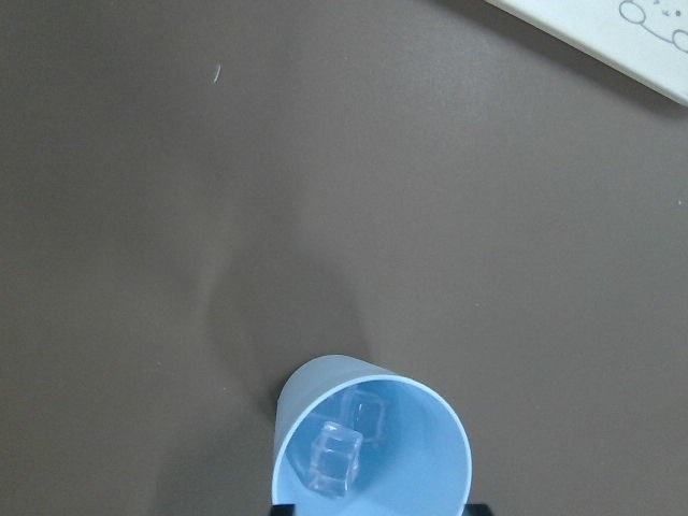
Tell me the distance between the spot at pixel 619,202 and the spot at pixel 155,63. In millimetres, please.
270 mm
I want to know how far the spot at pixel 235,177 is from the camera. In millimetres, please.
248 mm
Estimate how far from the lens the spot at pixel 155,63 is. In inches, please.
9.3 in
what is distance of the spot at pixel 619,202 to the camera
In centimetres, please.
30.1 cm
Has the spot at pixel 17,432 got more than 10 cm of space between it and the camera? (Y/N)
Y
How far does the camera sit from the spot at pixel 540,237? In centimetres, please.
28.9 cm
